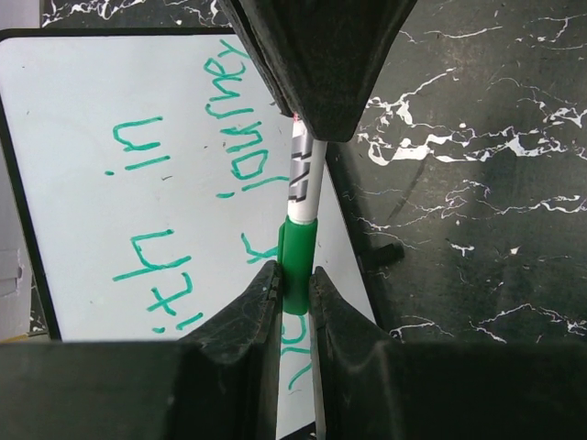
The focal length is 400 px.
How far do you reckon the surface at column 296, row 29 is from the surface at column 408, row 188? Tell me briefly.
Approximately 24.6 centimeters.

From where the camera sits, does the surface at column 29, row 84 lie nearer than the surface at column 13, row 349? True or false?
False

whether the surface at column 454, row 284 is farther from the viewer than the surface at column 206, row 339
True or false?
True

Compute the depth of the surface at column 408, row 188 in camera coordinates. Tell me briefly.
That's 31.1 centimeters.

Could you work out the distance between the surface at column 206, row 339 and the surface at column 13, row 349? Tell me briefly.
It comes to 4.5 centimeters.

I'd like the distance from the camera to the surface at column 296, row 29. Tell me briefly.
8.2 centimeters.

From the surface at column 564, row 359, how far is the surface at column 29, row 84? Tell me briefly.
29.0 centimeters

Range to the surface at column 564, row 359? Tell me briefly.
Somewhere near 3.2 centimeters.

